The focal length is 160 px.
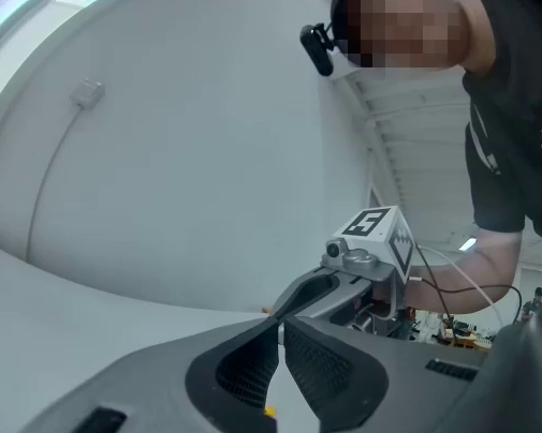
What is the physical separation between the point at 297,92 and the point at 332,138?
1.458 ft

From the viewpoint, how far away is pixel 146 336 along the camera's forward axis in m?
0.234

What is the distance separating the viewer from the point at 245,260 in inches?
28.89

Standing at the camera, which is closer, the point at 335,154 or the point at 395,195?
the point at 335,154

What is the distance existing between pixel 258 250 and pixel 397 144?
2315 mm

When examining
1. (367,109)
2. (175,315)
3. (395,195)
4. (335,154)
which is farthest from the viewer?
(395,195)

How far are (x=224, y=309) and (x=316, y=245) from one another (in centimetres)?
73.3

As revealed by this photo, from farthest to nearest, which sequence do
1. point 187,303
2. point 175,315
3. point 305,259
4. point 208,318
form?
point 305,259, point 187,303, point 208,318, point 175,315

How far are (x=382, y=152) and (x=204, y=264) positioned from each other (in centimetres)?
231.5

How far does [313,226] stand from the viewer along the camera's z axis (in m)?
1.077

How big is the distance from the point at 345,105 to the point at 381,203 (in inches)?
81.07

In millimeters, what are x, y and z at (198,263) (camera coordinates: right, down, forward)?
(-289, 180, 588)

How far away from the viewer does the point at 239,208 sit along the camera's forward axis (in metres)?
0.710

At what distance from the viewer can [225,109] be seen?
646mm

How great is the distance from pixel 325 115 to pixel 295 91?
33.7cm

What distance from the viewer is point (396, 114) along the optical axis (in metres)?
1.416

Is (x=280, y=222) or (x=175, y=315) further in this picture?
(x=280, y=222)

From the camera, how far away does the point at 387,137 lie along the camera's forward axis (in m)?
1.779

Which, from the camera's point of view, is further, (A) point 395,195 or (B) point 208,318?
(A) point 395,195

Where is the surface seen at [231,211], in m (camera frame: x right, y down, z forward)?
(-0.169, -0.022, 0.685)

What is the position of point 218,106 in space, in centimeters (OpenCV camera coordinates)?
(-22.0, -47.6, 62.2)

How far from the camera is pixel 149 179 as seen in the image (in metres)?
0.476

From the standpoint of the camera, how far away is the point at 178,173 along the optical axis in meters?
0.541
